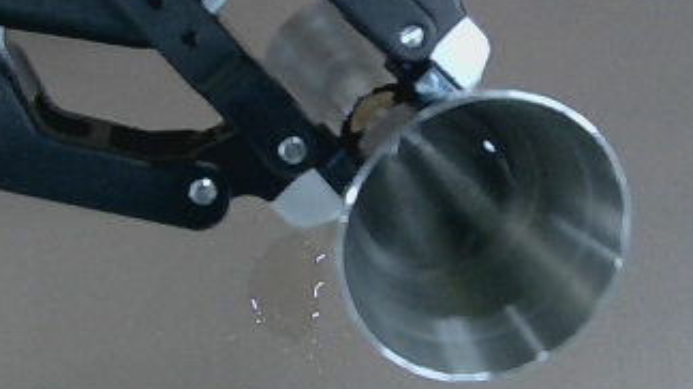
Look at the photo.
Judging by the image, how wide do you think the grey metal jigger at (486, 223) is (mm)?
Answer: 48 millimeters, roughly.
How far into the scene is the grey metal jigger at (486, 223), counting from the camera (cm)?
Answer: Around 18.1 centimeters.
